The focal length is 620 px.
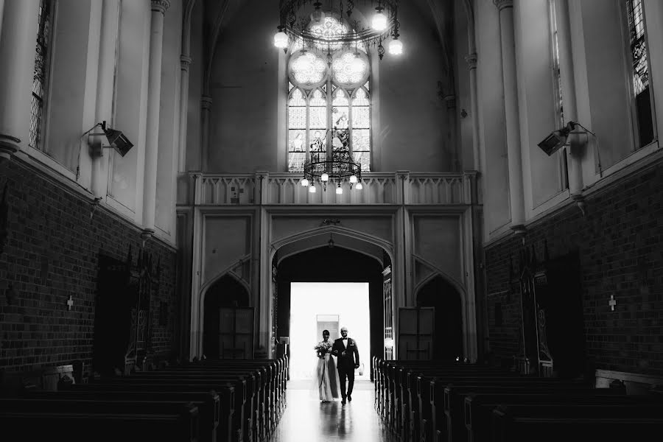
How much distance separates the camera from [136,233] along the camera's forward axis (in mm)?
12195

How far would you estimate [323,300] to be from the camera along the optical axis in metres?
23.7

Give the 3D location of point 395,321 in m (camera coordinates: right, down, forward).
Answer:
(1.58, 2.49, 15.23)

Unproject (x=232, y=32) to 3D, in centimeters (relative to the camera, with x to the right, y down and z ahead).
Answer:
(-301, -574, 1869)

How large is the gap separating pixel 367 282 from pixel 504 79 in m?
8.94

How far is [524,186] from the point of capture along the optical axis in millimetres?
12406

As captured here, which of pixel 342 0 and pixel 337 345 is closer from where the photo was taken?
pixel 337 345

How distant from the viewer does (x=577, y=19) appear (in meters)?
9.73

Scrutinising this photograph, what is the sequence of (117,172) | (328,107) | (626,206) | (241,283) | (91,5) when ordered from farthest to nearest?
(328,107)
(241,283)
(117,172)
(91,5)
(626,206)

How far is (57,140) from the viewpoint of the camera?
9375 mm

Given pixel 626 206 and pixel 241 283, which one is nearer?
pixel 626 206

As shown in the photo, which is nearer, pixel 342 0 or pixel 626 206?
pixel 626 206

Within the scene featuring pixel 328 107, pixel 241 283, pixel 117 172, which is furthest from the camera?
pixel 328 107

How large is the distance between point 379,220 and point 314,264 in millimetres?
4520

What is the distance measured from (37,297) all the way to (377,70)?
43.2ft

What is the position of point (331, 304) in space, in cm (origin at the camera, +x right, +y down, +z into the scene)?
(-1, 321, 2362)

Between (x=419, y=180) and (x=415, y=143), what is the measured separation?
7.57 ft

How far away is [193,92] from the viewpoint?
1719 cm

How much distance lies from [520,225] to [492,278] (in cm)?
274

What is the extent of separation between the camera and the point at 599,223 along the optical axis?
8.90m

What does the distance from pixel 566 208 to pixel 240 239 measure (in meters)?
8.38

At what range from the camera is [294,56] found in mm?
18875

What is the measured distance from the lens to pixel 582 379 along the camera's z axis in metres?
9.18
